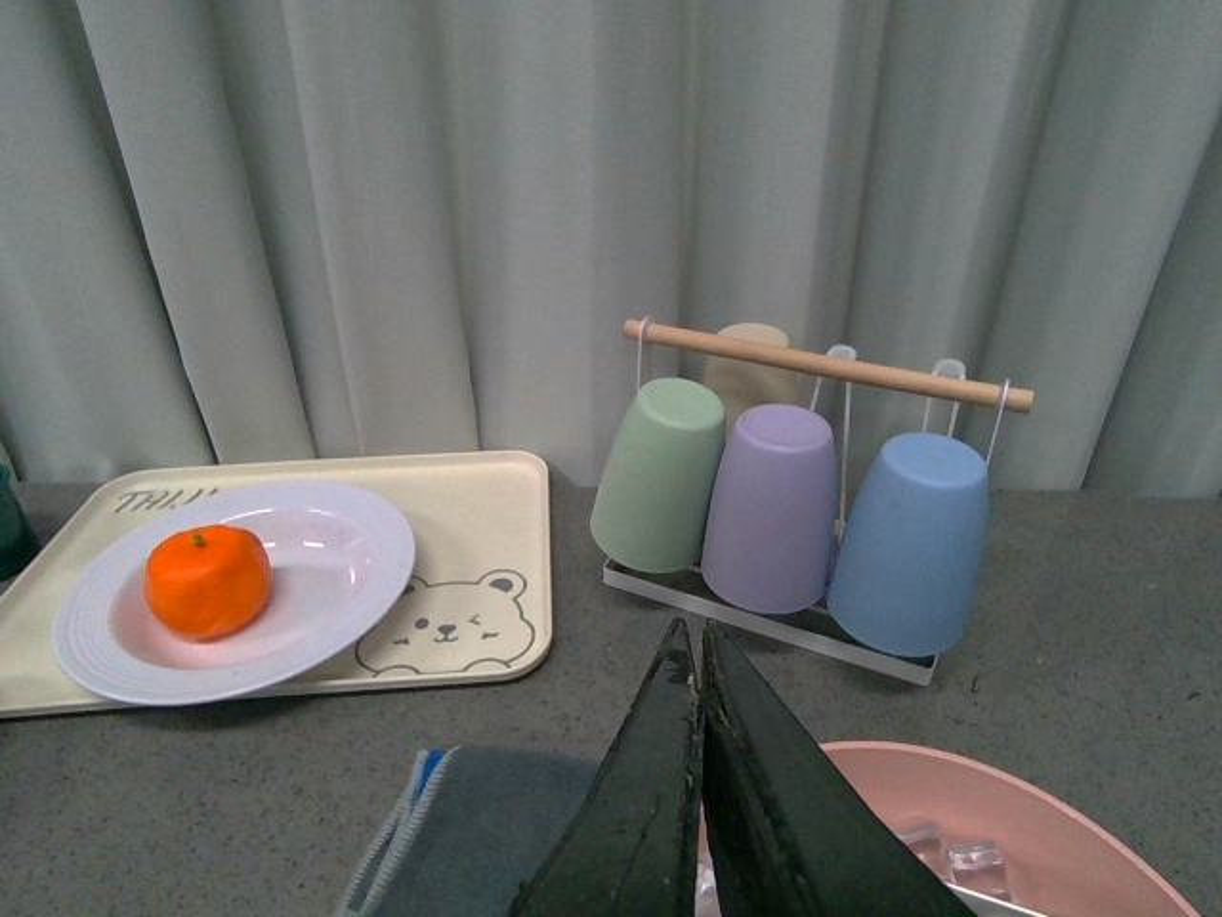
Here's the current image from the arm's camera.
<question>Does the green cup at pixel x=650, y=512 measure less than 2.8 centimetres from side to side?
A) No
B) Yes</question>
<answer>A)</answer>
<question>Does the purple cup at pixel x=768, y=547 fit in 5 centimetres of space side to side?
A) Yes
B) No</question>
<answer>B)</answer>
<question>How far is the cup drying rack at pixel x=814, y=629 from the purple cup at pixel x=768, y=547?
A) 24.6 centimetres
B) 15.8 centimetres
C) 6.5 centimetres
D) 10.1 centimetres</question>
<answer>D)</answer>
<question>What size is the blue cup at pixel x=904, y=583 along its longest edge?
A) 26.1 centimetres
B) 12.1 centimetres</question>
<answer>B)</answer>
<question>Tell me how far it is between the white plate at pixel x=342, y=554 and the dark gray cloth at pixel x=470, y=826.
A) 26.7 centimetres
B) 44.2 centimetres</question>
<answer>A)</answer>
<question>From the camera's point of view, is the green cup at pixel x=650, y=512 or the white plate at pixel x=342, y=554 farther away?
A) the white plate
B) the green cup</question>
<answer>A)</answer>
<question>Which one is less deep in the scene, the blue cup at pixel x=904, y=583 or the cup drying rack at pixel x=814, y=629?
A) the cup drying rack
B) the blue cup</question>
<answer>B)</answer>
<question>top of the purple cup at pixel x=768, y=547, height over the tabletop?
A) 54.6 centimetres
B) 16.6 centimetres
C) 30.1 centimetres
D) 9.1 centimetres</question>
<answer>B)</answer>
